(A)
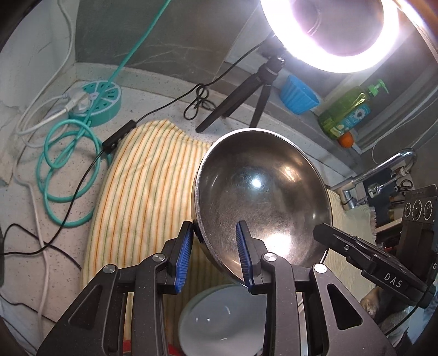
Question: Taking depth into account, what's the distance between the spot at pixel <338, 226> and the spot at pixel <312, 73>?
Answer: around 17.9 inches

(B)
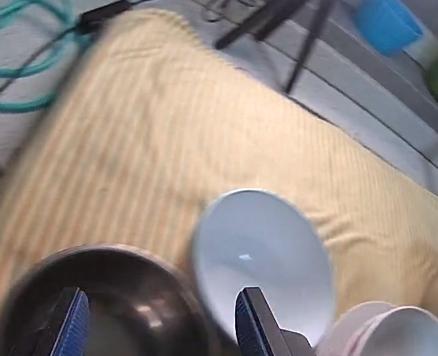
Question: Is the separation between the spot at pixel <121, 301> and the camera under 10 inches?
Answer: yes

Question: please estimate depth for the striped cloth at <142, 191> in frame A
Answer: around 8.0 inches

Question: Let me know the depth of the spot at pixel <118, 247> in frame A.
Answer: around 6.4 inches

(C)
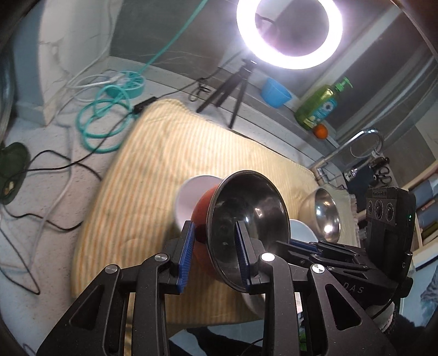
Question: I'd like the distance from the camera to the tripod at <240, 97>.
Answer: around 15.8 inches

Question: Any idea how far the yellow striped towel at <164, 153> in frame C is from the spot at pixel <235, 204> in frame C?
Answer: around 7.0 inches

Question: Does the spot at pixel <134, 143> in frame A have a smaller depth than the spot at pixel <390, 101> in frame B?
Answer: yes

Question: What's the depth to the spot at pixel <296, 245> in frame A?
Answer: around 6.0 inches

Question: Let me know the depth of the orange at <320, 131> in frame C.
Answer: around 23.5 inches

